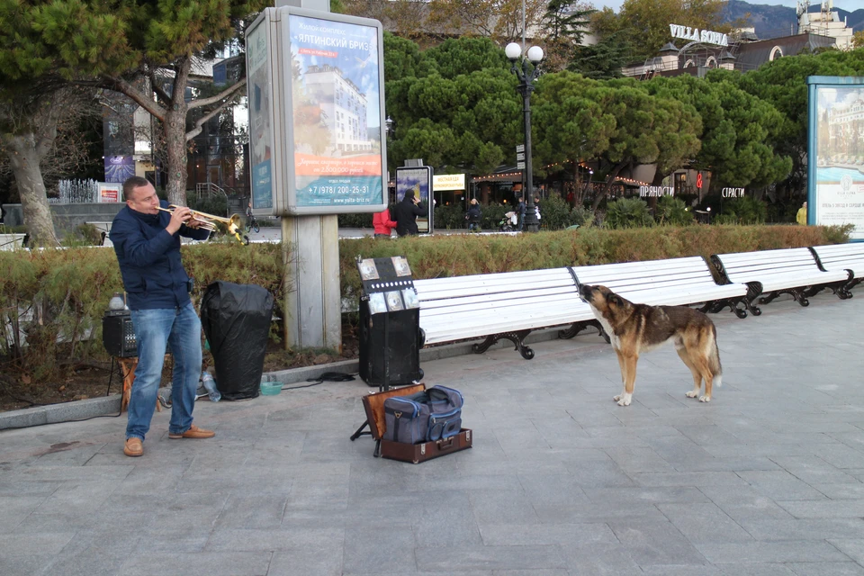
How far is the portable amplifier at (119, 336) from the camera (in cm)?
594.9
